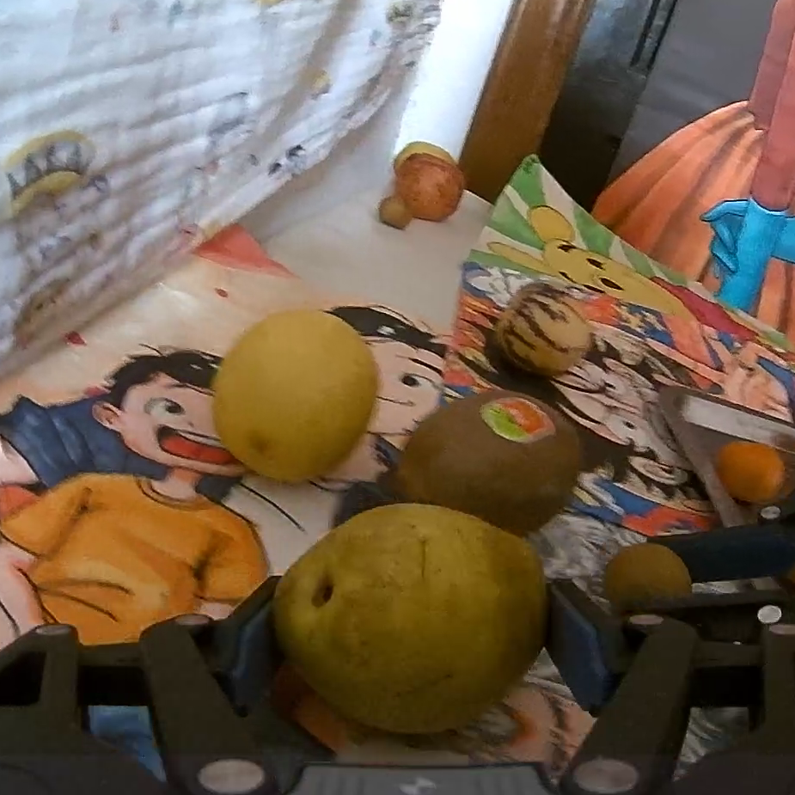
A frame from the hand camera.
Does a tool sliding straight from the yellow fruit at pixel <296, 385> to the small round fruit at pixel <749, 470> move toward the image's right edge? Yes.
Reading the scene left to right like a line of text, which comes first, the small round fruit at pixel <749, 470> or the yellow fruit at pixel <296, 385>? The yellow fruit.
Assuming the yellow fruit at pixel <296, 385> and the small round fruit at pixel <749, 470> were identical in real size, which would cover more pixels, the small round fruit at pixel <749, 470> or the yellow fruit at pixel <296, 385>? The yellow fruit.
